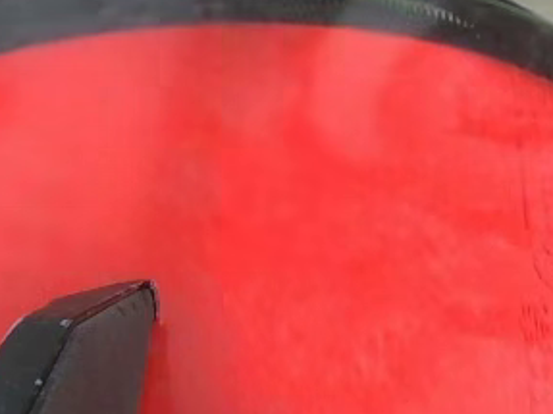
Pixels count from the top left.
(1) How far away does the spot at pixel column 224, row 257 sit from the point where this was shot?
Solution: 11.6 centimetres
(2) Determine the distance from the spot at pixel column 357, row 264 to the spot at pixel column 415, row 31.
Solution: 4.5 centimetres
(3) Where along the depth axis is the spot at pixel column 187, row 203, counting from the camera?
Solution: 12.2 centimetres
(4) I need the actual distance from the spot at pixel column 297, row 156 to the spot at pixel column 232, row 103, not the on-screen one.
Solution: 1.6 centimetres
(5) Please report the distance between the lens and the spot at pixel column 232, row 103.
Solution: 13.0 centimetres
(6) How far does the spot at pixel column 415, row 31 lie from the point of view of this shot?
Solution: 13.2 centimetres
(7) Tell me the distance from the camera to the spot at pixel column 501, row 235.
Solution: 11.2 centimetres
